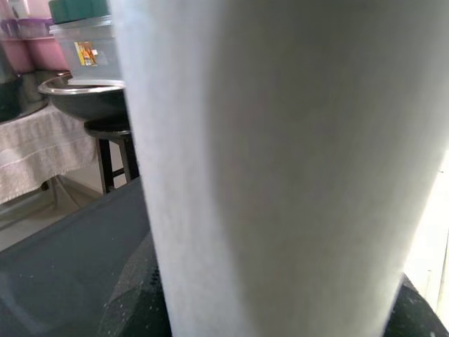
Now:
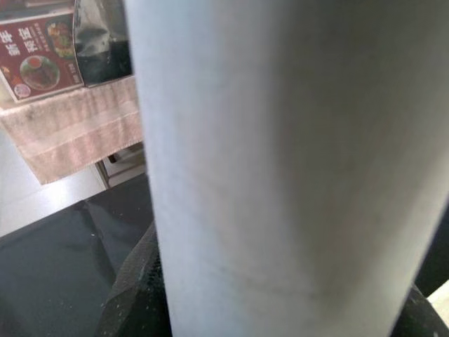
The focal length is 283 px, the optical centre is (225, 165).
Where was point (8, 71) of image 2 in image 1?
out of view
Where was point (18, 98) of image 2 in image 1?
out of view
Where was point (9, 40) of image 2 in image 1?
out of view
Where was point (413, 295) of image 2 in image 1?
on the gripper
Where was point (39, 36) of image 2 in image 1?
out of view
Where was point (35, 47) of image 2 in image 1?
out of view
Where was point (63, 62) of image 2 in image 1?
out of view
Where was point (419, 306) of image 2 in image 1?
on the gripper
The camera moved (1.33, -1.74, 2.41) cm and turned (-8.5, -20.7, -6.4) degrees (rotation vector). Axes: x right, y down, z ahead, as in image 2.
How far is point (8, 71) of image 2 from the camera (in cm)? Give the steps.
In image 1: out of view, so can't triangulate
Depth: about 64.8 cm
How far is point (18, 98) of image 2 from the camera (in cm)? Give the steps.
In image 1: out of view, so can't triangulate
Depth: about 67.3 cm
